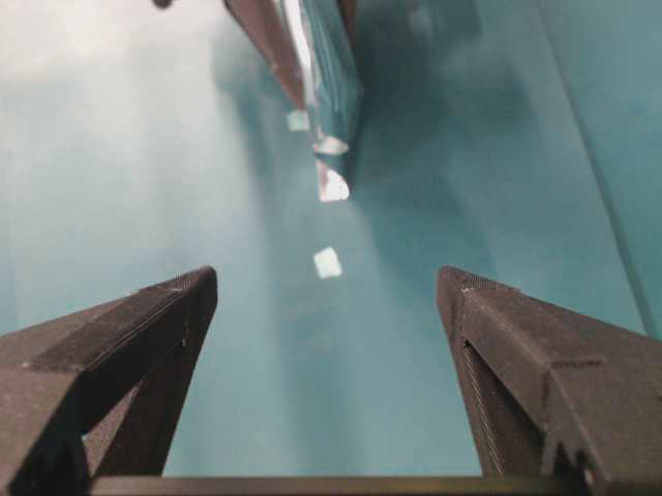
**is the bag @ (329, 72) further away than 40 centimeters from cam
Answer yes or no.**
No

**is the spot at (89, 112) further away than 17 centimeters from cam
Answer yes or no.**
Yes

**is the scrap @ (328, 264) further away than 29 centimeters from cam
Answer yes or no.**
Yes

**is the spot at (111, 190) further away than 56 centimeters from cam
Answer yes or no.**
No

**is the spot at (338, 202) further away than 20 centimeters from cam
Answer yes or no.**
Yes

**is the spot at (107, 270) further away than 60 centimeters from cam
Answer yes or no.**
No

